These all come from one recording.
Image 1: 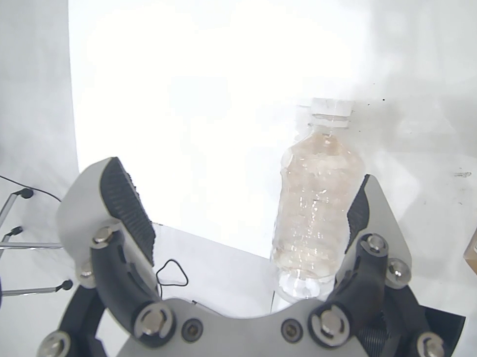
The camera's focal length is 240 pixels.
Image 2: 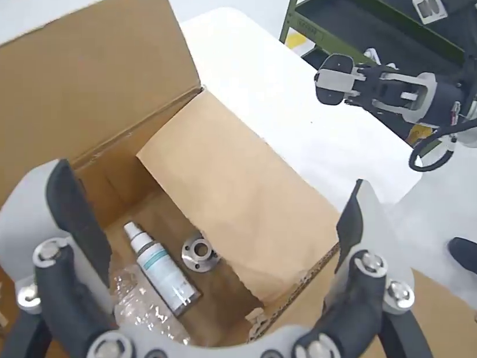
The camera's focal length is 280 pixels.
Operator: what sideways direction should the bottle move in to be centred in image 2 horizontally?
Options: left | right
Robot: right
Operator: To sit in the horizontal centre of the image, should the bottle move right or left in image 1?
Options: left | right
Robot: left
